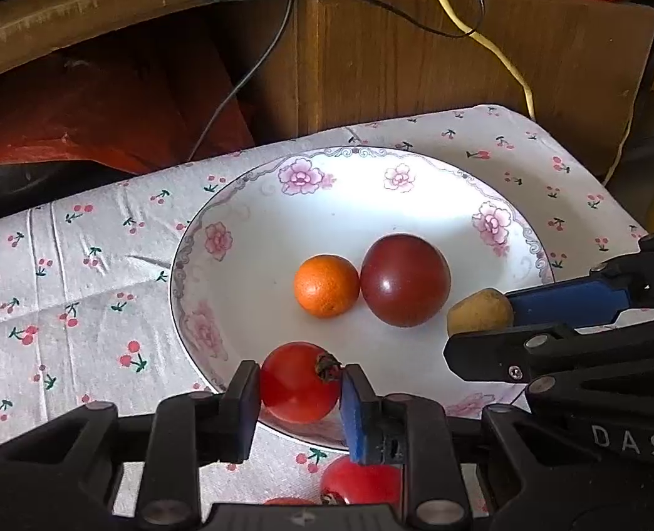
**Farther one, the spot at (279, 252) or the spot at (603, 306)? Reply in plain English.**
The more distant is the spot at (279, 252).

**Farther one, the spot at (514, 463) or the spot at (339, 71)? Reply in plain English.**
The more distant is the spot at (339, 71).

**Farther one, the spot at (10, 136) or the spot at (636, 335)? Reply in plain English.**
The more distant is the spot at (10, 136).

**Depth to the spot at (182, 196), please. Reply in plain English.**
I'd say 27.2 cm.

